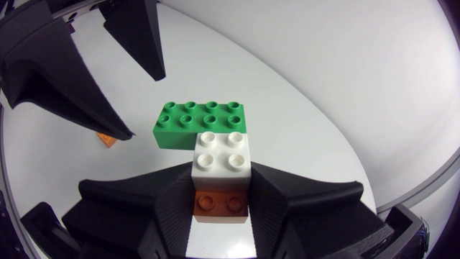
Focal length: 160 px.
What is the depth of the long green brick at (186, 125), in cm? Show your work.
Real size: about 6.4 cm
Opposite edges: (154, 125), (245, 125)
Apparent size = 245 - 154 = 91 px
Depth = focal length * real size / apparent size = 160 * 6.4 / 91 = 11.3 cm
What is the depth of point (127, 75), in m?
0.334
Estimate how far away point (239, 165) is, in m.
0.086
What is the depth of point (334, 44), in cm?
42.5
